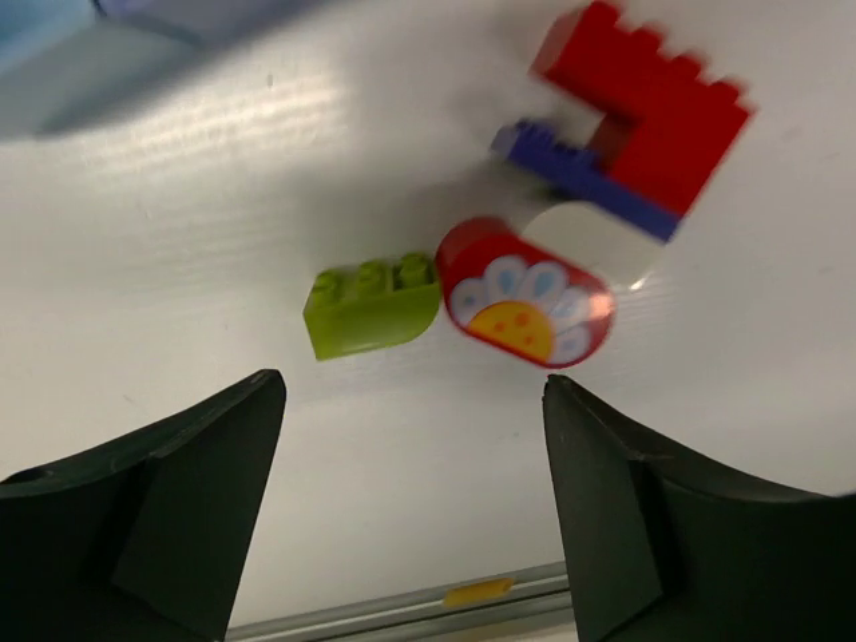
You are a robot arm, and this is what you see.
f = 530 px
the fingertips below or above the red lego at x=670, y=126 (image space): below
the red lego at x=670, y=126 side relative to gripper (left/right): right
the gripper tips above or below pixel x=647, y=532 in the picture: above
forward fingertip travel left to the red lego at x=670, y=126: 0.07 m
